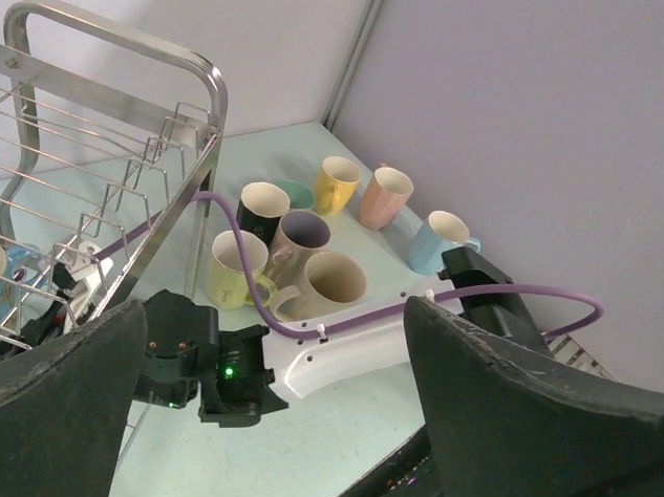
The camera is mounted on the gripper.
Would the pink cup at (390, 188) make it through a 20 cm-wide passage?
Yes
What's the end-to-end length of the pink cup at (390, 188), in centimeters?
Maybe 12.4 cm.
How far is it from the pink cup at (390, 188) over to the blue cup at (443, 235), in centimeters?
Around 14.0 cm.
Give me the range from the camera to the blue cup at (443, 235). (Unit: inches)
Its depth is about 32.8 in.
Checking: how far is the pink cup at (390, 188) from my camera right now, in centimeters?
Estimated at 89.3 cm.
